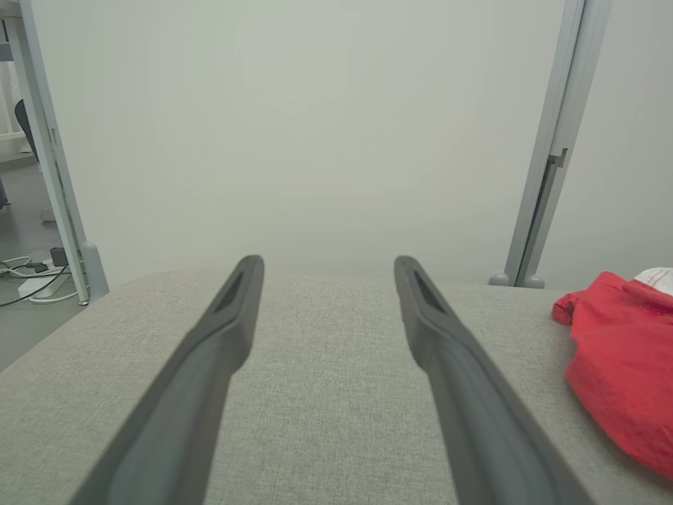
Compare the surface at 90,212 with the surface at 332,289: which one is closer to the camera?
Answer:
the surface at 332,289
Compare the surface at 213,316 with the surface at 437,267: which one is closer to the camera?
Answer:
the surface at 213,316
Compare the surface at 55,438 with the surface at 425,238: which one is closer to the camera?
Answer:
the surface at 55,438
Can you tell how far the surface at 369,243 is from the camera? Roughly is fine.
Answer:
~73 centimeters
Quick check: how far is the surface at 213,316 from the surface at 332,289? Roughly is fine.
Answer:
~35 centimeters
